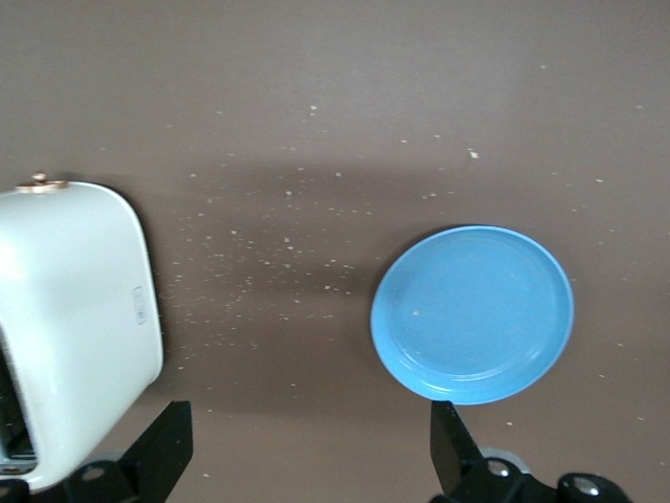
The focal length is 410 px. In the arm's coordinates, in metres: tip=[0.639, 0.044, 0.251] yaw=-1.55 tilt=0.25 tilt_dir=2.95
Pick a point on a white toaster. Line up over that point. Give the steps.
White toaster: at (69, 314)
Spot straight below the gripper: (341, 233)
Offset right in the picture ≈ -0.197 m
Offset up in the picture ≈ -0.024 m
Picture right, in the arm's axes = (cos(yaw), sin(yaw)) = (cos(-1.55), sin(-1.55)) = (0.021, -1.000)
Picture up, in the arm's axes = (-sin(yaw), cos(yaw)) = (1.000, 0.021)
Move = offset right × picture right + offset up × picture up = -0.197 × (0.021, -1.000) + (-0.024) × (1.000, 0.021) = (-0.028, 0.196) m
Goal = tip + move = (0.639, 0.044) + (-0.028, 0.196) = (0.611, 0.240) m
Length of the move = √((-0.028)² + 0.196²) = 0.198 m
Lined up to begin with (within 0.02 m)? 0.198 ≥ 0.02, so no
